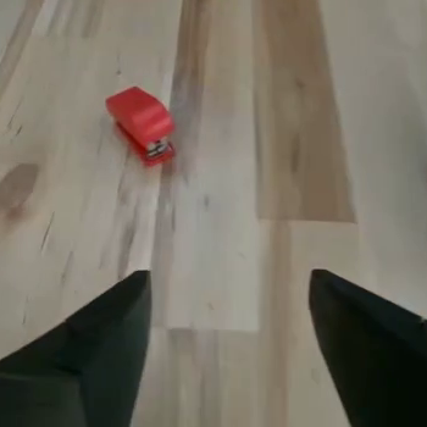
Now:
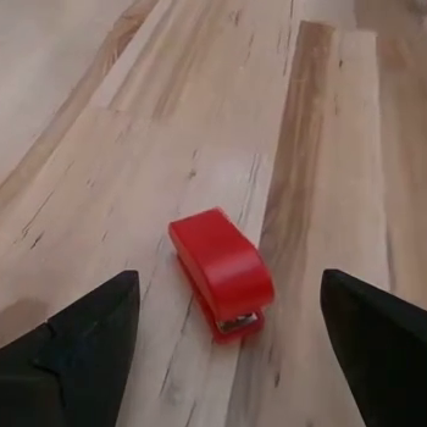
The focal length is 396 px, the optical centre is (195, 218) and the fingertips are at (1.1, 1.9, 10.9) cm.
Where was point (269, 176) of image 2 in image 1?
[172, 64]
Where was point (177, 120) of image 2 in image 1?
[101, 35]
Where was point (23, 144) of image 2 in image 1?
out of view
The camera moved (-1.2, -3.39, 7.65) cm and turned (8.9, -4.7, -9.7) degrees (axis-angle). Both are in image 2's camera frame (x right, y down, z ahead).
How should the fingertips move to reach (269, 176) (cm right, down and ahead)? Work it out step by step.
Same point in image 1: (172, 64)
Lens distortion: small
Without the rotation = (172, 64) rotated by (-8.9, 4.7, 9.7) degrees = (225, 132)
Parallax in x = 225 - 269 = -44 px
Pixels from centre = 225 - 195 = 30 px
Depth = (focal length * move right - pixels from centre * move ahead) / parallax = (396 * (-1.2) - 30 * 7.65) / (-44) = (-475.2 - 229.5) / (-44) = -704.7 / (-44) = 16.0 cm
Right of the camera = (x - centre x) * depth / focal length = (269 - 195) * 16.0 / 396 = 3.0 cm
Down from the camera = (y - centre y) * depth / focal length = (176 - 218) * 16.0 / 396 = -1.7 cm
Offset = (right, down, depth) - fingertips = (3.0, -1.7, 16.0) - (1.1, 1.9, 10.9) = (1.9, -3.6, 5.1) cm
Would the fingertips close on that exact spot? no
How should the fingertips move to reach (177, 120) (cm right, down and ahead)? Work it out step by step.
Same point in image 1: (101, 35)
Lens distortion: small
Without the rotation = (101, 35) rotated by (-8.9, 4.7, 9.7) degrees = (164, 97)
Parallax in y = 97 - 120 = -23 px
Pixels from centre = 97 - 218 = -121 px
Depth = (focal length * move down - pixels from centre * move ahead) / parallax = (396 * (-3.39) - (-121) * 7.65) / (-23) = (-1342.44 - (-925.65)) / (-23) = -416.79 / (-23) = 18.1 cm
Right of the camera = (x - centre x) * depth / focal length = (177 - 195) * 18.1 / 396 = -0.8 cm
Down from the camera = (y - centre y) * depth / focal length = (120 - 218) * 18.1 / 396 = -4.5 cm
Offset = (right, down, depth) - fingertips = (-0.8, -4.5, 18.1) - (1.1, 1.9, 10.9) = (-1.9, -6.4, 7.2) cm
Would the fingertips close on that exact spot? no
